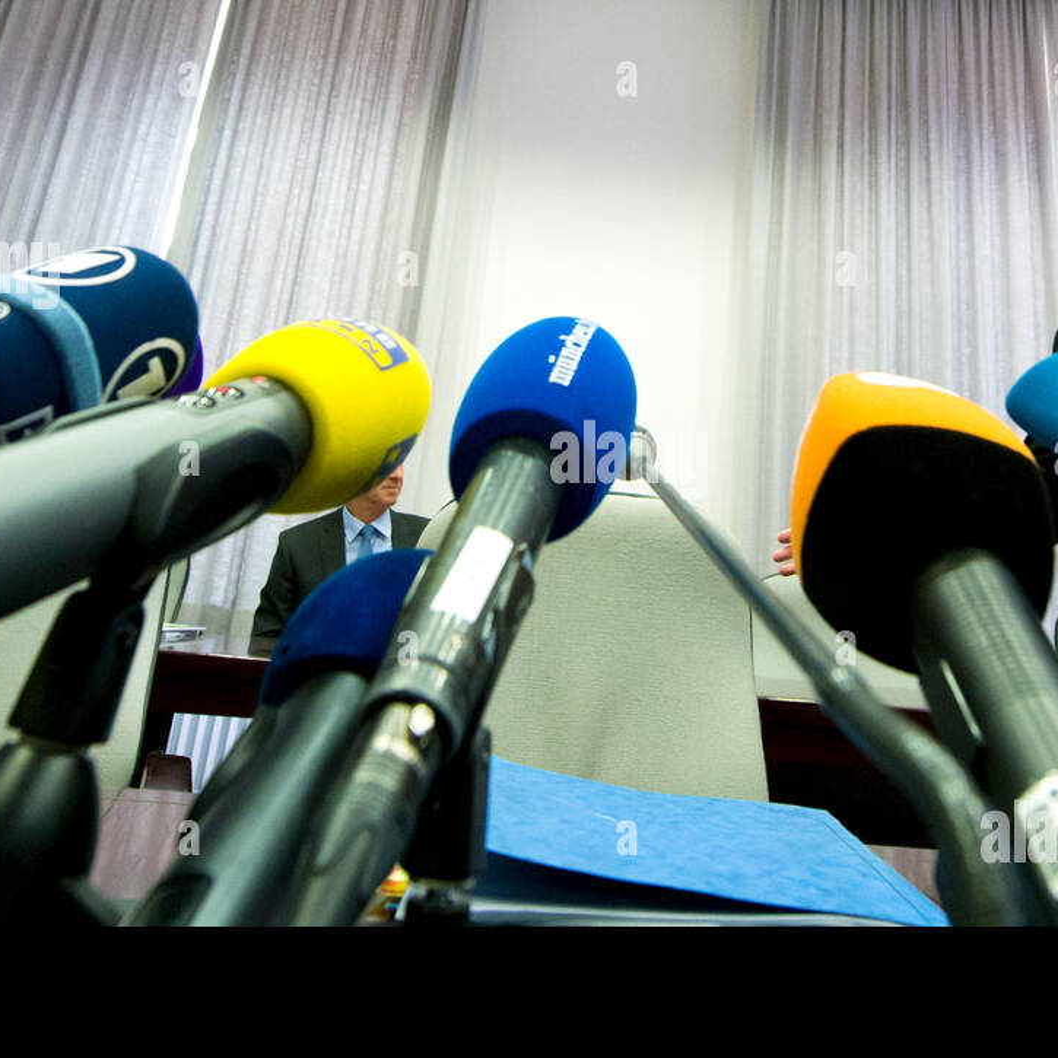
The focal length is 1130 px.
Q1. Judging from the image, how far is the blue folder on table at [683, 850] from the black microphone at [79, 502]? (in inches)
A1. The direct distance between the blue folder on table at [683, 850] and the black microphone at [79, 502] works out to 16.2 inches.

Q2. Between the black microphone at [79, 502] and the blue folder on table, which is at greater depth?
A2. In this photo, of the black microphone at [79, 502] and the blue folder on table, the more distant one is the blue folder on table.

